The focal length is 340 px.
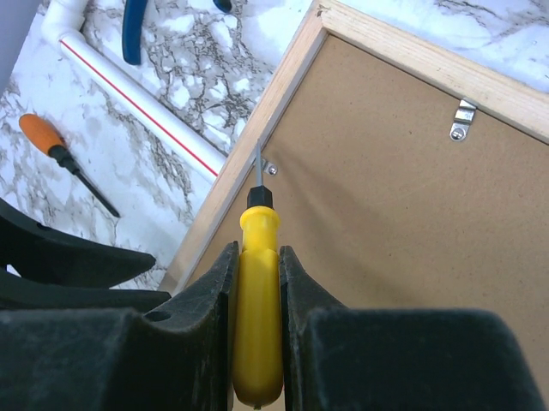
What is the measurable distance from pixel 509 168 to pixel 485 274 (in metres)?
0.05

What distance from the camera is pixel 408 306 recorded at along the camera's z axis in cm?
18.4

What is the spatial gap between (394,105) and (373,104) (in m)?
0.01

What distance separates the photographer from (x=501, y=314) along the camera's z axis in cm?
16.3

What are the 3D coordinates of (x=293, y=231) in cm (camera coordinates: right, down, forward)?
(1.1, 1.5, 21.6)

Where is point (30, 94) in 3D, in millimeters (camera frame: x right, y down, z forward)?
(-320, -147, 430)

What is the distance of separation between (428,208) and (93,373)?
176 millimetres

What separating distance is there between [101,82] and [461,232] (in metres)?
0.34

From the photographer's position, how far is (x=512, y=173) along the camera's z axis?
0.523 feet

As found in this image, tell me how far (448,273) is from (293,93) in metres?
0.14

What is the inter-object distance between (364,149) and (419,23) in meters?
0.11

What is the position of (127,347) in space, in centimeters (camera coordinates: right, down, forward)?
(-1.7, 1.6, 3.7)

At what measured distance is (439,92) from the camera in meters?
0.17

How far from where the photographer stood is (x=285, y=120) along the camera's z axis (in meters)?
0.21

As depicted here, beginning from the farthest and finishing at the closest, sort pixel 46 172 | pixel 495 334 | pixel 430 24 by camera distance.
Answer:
pixel 46 172 → pixel 430 24 → pixel 495 334

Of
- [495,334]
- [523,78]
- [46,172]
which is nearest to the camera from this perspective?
[495,334]

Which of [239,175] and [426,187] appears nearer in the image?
[426,187]

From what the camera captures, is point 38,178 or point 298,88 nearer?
point 298,88

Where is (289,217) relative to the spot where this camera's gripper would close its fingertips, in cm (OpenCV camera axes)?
(1.4, -1.3, 6.8)

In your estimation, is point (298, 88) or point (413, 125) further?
point (298, 88)

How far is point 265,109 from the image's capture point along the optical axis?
0.21 meters

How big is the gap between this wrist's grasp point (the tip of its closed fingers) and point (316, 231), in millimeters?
67

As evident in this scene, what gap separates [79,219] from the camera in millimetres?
375

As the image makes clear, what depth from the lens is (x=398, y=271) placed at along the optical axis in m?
0.19

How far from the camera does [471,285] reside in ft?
0.55

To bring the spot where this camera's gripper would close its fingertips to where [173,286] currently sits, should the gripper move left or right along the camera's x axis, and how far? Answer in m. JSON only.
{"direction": "left", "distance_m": 0.076}

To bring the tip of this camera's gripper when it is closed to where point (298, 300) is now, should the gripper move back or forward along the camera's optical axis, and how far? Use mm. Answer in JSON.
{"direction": "back", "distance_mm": 65}
